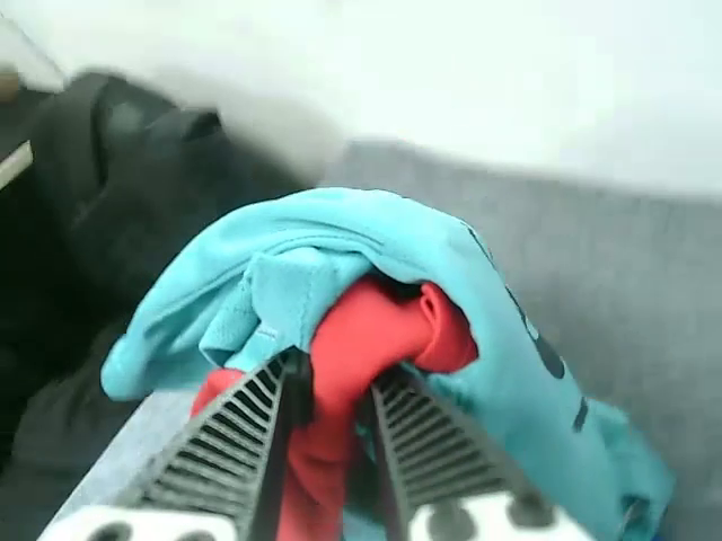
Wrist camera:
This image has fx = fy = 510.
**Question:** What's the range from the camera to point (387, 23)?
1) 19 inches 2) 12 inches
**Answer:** 1) 19 inches

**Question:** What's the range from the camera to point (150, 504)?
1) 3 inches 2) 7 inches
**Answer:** 1) 3 inches

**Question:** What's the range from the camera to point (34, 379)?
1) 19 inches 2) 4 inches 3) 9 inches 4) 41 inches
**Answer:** 4) 41 inches

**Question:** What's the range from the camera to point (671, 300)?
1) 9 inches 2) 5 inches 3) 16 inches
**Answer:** 3) 16 inches

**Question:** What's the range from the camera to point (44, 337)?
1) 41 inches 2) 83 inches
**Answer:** 1) 41 inches

